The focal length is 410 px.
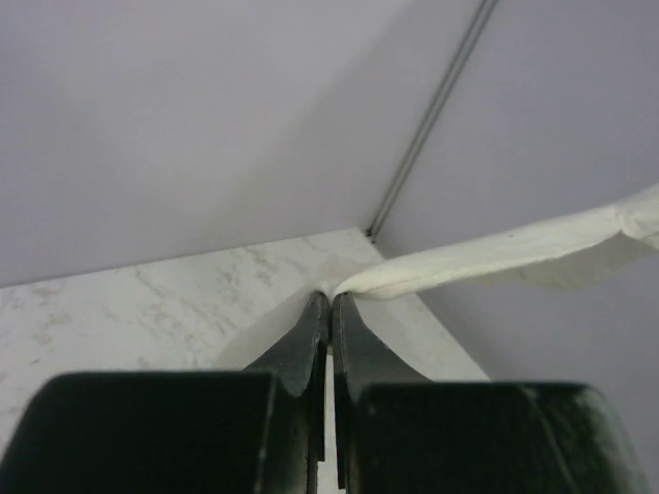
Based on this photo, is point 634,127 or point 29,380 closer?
point 29,380

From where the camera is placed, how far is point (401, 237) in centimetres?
118.2

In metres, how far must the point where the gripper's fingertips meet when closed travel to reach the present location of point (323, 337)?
0.05

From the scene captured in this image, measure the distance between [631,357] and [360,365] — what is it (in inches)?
36.08

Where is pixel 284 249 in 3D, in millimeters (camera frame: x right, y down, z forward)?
(-128, 2, 1032)

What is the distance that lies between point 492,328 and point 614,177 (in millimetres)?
435

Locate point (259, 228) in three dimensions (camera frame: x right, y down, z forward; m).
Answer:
(-0.182, -0.048, 0.982)

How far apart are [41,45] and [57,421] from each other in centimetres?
65.4

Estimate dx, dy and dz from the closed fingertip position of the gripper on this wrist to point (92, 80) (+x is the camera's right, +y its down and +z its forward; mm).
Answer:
(-343, -257, 418)

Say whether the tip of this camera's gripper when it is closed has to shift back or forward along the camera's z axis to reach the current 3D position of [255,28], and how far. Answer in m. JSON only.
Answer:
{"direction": "forward", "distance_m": 0.493}

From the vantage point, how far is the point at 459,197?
101.0 centimetres

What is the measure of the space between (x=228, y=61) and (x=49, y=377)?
1.893 ft

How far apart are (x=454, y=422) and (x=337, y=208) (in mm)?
1070

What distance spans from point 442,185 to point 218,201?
1.841 feet

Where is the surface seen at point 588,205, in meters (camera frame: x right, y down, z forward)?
(0.502, -0.086, 0.792)

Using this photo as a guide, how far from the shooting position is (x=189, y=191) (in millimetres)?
792

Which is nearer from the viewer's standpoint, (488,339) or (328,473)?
(328,473)

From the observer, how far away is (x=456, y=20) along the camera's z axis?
86.3cm

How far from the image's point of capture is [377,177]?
3.606 ft

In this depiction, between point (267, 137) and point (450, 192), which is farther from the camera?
point (450, 192)

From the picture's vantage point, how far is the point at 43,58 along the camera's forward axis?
0.52 m

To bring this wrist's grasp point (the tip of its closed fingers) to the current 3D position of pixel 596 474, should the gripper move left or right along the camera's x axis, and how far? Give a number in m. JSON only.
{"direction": "right", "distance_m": 0.021}

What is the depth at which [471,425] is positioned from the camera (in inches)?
1.23

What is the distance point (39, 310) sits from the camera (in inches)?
27.54

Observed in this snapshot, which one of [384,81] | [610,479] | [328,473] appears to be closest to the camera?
[610,479]

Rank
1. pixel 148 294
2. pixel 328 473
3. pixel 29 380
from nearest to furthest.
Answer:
pixel 328 473 → pixel 29 380 → pixel 148 294

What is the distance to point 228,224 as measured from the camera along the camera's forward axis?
2.996 ft
